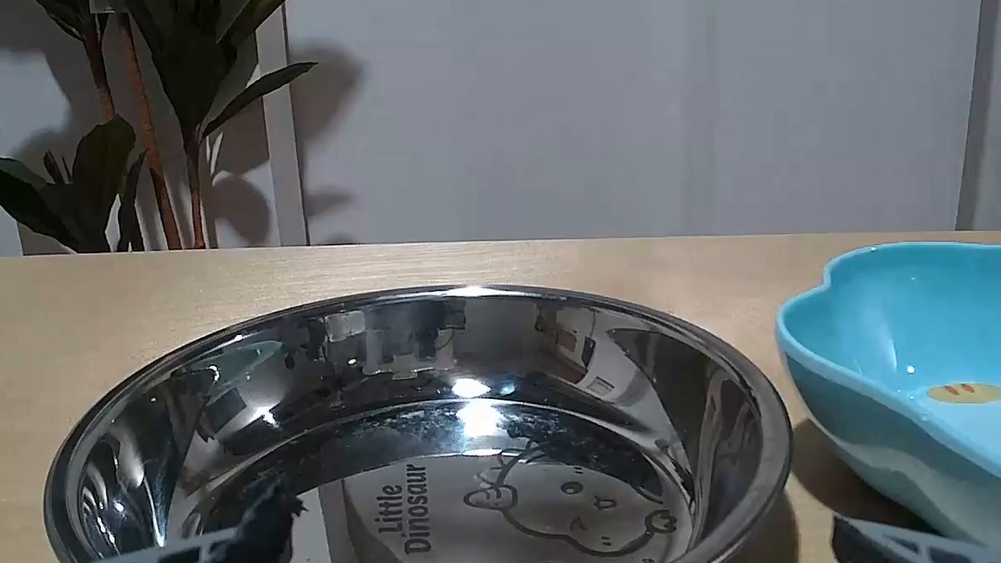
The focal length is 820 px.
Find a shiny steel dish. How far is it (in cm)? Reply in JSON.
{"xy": [519, 470], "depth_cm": 26.4}
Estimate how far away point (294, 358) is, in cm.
28.8
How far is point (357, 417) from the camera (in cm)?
29.3
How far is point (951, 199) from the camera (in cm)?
154.5
